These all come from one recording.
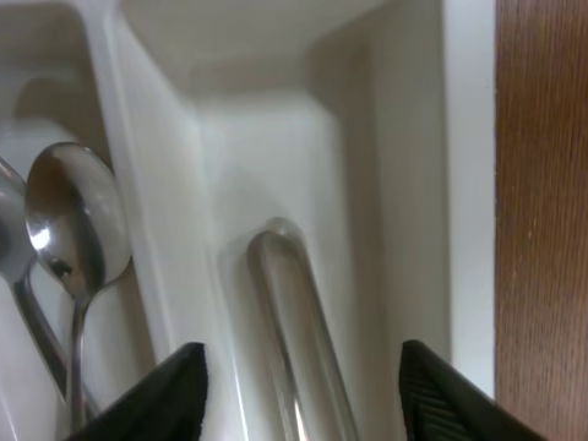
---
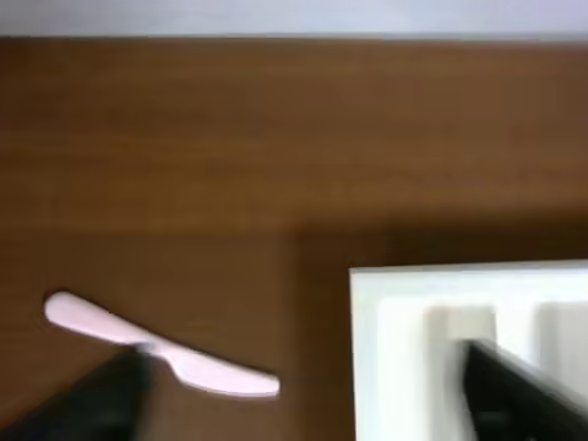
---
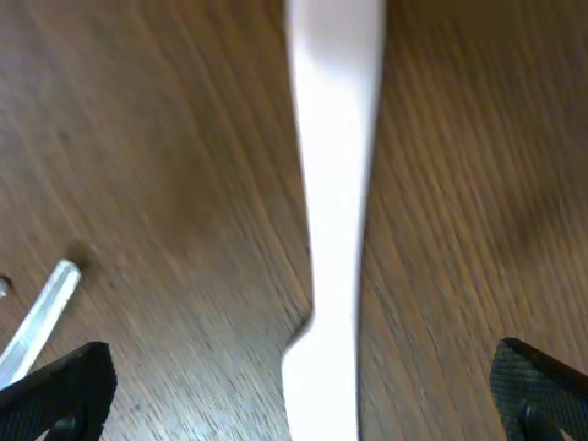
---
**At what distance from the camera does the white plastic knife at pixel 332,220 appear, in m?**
Approx. 0.114 meters.

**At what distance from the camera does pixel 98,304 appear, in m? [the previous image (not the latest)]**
Approx. 0.295 meters.

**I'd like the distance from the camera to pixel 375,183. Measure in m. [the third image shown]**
Approx. 0.112 meters.

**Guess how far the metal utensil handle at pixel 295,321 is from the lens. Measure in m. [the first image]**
Approx. 0.180 meters.

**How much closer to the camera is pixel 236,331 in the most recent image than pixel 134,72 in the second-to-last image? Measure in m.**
0.191 meters.

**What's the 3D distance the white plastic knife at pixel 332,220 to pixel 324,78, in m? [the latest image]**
Approx. 0.039 meters.

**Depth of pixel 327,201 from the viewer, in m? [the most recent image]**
Approx. 0.113 meters.

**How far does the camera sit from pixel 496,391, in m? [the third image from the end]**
Approx. 0.194 meters.

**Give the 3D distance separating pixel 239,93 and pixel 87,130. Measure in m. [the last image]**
Approx. 0.044 meters.

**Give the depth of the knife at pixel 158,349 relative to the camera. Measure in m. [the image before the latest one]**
Approx. 0.291 meters.

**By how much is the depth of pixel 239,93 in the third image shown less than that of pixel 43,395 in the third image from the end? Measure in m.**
0.076 meters.

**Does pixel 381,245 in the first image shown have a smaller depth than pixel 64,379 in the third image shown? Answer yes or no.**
No.

